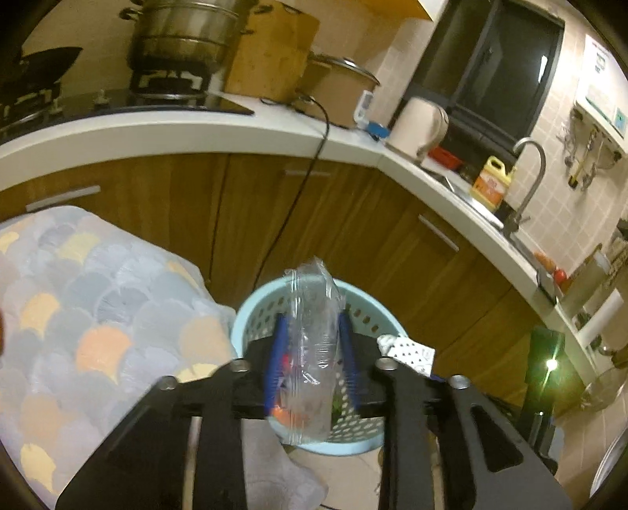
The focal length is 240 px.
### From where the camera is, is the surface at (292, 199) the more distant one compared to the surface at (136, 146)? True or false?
true

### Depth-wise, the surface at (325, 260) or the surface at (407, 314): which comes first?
surface at (407, 314)

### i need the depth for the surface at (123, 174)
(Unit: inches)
10.3

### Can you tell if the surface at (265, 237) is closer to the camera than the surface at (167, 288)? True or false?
false

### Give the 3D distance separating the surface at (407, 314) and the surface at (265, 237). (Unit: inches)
18.9

